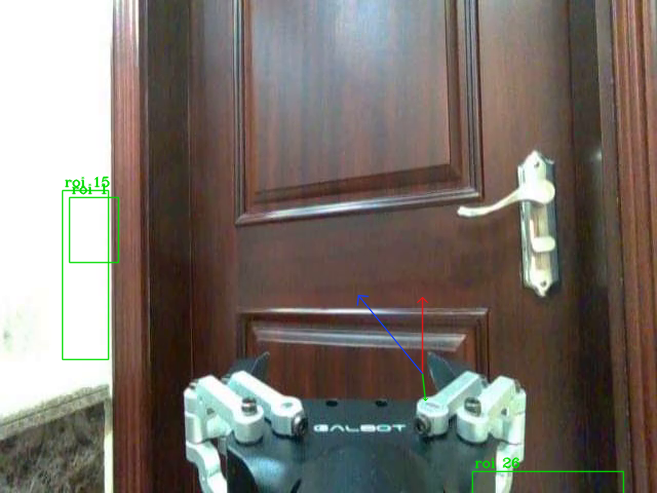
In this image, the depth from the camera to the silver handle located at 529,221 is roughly 459 millimetres.
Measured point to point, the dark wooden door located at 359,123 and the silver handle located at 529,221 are 283 millimetres apart.
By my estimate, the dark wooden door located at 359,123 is 570 millimetres from the camera.
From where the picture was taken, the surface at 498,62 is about 491 millimetres away.
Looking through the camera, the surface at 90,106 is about 696 millimetres away.
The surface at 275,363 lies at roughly 618 millimetres from the camera.
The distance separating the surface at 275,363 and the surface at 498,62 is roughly 521 millimetres.
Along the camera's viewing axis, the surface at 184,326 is 675 millimetres out.
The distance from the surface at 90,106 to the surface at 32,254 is 287 millimetres.
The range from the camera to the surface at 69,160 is 711 millimetres.
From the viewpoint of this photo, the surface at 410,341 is 531 millimetres away.
